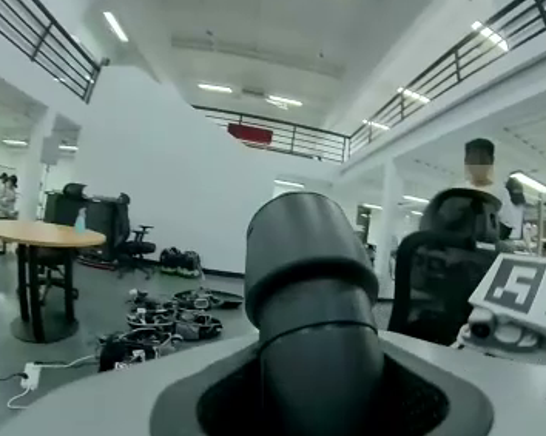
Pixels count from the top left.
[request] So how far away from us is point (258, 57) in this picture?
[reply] about 6.32 m
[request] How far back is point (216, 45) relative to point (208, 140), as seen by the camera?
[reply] about 1.95 m
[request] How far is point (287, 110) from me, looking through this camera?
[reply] about 8.76 m
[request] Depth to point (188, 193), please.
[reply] about 4.01 m
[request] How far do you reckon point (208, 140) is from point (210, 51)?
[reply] about 4.42 m
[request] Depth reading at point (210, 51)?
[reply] about 6.34 m
